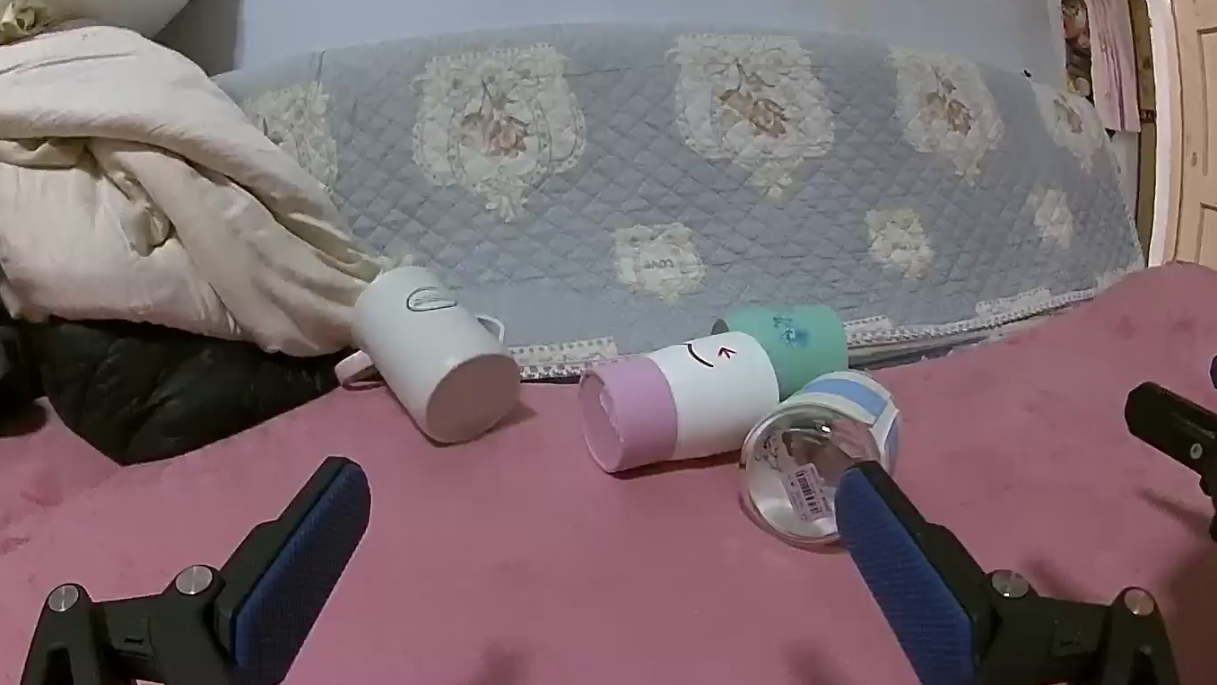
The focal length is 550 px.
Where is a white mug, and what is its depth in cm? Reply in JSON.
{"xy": [444, 361], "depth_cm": 31.8}
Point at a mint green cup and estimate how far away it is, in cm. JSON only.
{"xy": [803, 340], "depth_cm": 37.7}
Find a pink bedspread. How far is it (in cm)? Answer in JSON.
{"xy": [553, 661], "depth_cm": 17.4}
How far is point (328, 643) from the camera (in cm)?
16.8
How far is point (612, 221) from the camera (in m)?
0.573
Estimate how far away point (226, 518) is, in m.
0.230
